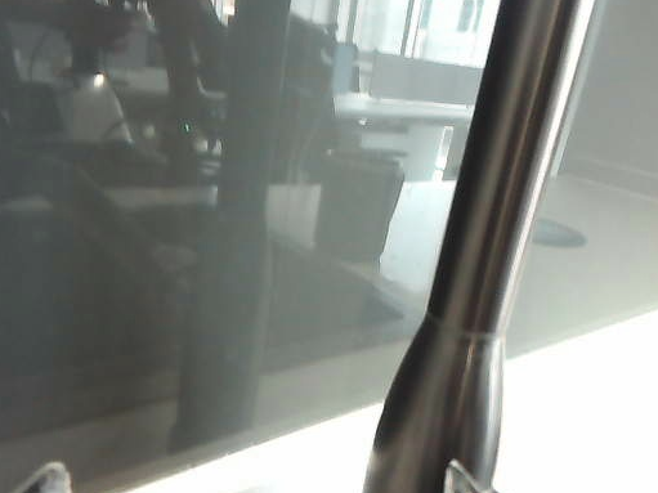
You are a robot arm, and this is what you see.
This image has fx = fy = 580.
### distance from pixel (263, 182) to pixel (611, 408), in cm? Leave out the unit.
34.1

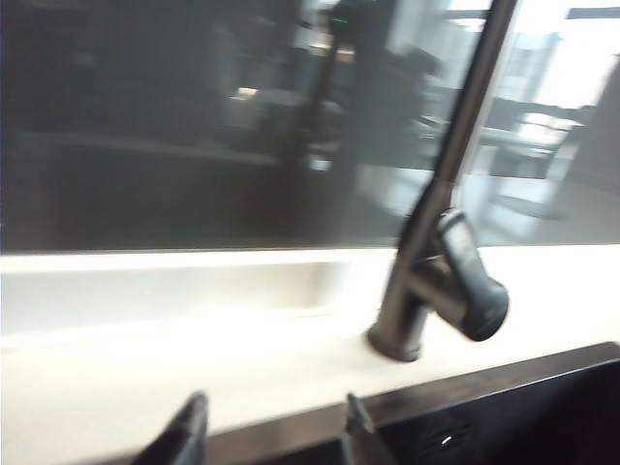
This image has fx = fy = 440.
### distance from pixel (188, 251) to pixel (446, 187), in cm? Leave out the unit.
19.5

